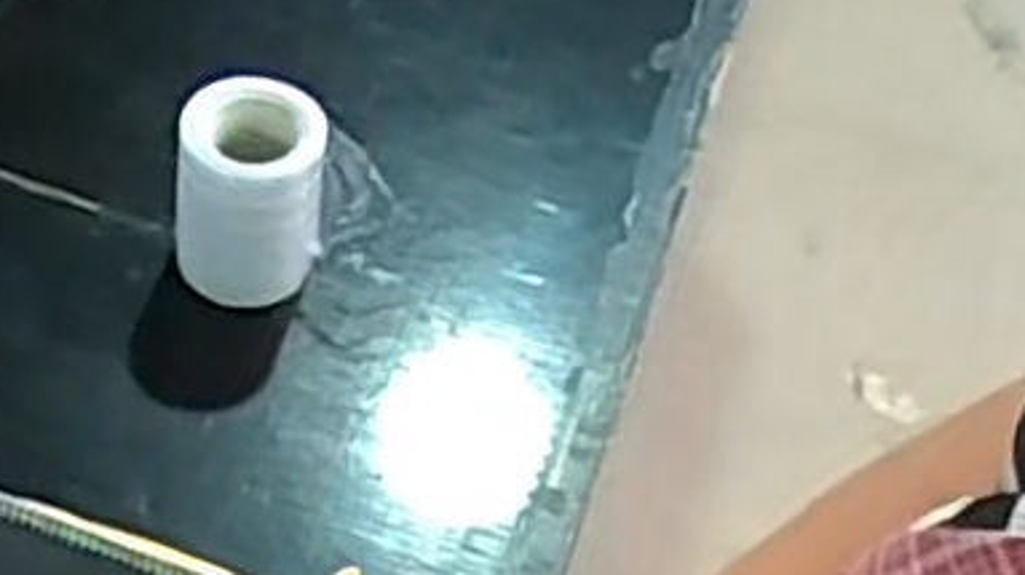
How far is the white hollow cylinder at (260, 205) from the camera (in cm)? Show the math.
Opposite edges: (255, 75), (242, 309)
True span ≈ 8.3 cm
Apparent span = √((255 - 242)² + (309 - 75)²) = 234 px
Focal length ≈ 1790 px
Distance = focal length · true span / apparent span = 1790 · 8.3 / 234 = 63.5 cm
